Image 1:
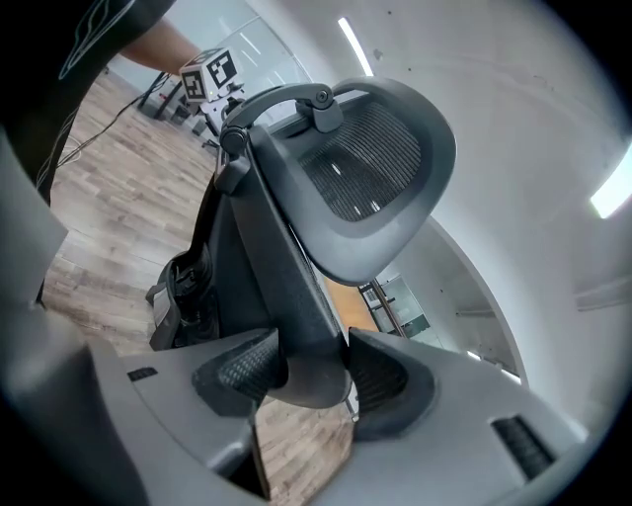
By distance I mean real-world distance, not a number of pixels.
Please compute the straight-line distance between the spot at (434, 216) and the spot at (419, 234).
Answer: 3.60m
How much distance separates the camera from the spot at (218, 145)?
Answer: 2.28m
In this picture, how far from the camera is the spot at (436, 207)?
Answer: 1.74m
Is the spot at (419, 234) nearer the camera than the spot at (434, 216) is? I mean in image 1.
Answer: nope
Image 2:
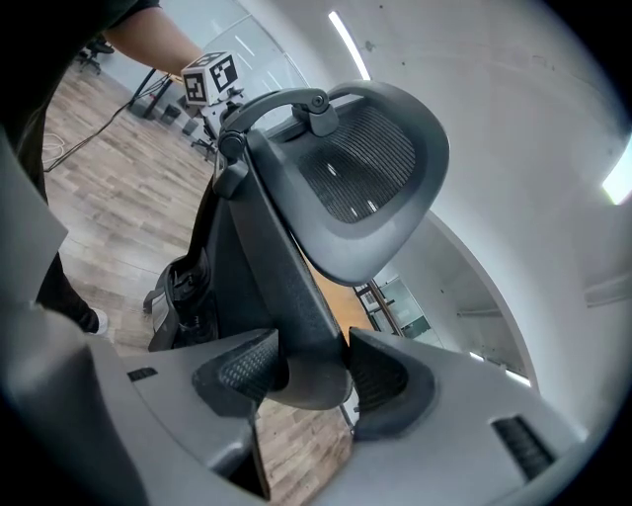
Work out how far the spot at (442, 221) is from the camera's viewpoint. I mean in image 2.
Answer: 1.51m
